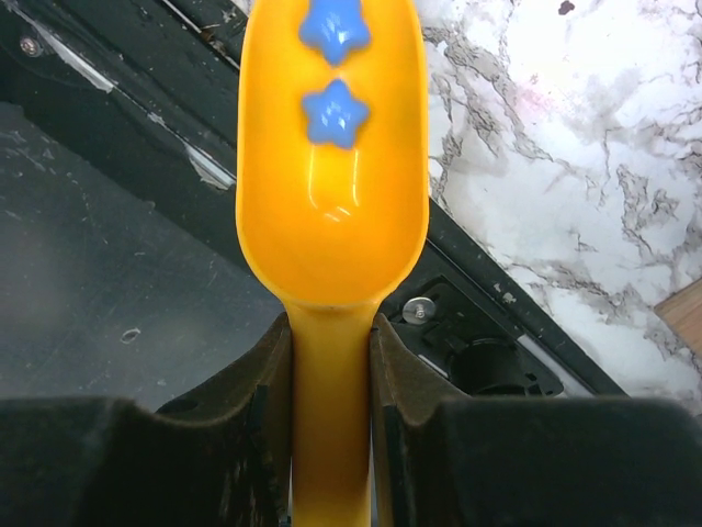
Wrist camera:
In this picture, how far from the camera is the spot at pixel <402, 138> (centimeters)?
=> approximately 13.6 centimeters
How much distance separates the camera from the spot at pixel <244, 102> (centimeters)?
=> approximately 13.2 centimeters
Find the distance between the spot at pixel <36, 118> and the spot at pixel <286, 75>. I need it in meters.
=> approximately 0.253 meters
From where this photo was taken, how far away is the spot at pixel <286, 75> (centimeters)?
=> approximately 13.8 centimeters
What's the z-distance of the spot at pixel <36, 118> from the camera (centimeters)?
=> approximately 29.2 centimeters
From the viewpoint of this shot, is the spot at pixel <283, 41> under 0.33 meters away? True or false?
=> true
